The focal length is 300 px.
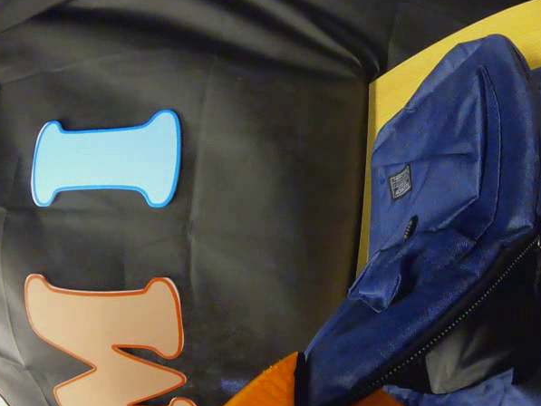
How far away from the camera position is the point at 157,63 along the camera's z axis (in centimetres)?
48.0

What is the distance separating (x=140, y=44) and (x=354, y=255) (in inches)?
25.82

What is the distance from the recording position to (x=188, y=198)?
0.466m

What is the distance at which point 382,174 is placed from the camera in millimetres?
365

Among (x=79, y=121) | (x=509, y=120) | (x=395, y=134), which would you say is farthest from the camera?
(x=79, y=121)

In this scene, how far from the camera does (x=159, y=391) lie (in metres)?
0.399

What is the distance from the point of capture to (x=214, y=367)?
44.3 centimetres

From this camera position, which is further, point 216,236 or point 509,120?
point 216,236

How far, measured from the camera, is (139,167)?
17.98 inches

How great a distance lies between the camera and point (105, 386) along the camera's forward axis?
0.375 meters

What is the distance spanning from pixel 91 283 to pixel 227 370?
302 millimetres

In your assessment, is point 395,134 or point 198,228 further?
point 198,228

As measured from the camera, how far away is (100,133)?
451 mm

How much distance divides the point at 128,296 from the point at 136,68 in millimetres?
475

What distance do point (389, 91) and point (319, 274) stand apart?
419 mm

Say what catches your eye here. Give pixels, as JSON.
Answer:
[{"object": "schoolbag", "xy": [453, 200]}]

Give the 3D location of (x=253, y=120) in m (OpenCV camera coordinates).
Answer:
(-0.033, -0.167, 0.497)

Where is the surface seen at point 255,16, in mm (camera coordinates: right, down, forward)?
(-52, -468, 516)
